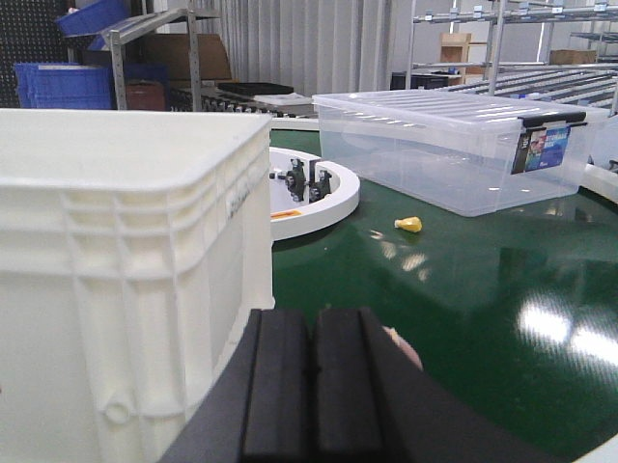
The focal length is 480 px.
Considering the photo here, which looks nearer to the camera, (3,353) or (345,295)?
(3,353)

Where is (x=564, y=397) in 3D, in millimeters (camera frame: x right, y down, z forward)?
(224, 160, 425)

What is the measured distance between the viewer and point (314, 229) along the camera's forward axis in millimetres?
781

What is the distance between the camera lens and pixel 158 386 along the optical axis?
11.37 inches

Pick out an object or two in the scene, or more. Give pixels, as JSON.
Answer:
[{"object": "clear lidded container", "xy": [454, 145]}]

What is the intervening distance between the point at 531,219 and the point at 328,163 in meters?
0.459

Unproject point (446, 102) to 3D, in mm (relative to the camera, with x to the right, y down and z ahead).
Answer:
(331, -278, 1164)

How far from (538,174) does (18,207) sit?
35.55 inches

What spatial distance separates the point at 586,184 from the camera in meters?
1.031

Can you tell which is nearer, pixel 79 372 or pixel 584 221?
pixel 79 372

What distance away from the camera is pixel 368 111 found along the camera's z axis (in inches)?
41.33

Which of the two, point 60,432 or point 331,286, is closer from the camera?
point 60,432

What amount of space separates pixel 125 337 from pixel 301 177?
0.916 m

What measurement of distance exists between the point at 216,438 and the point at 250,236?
1.305 ft

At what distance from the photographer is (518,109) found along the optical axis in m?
1.019

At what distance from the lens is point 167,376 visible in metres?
0.288

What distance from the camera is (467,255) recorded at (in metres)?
0.715

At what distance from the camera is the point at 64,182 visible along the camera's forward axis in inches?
9.61
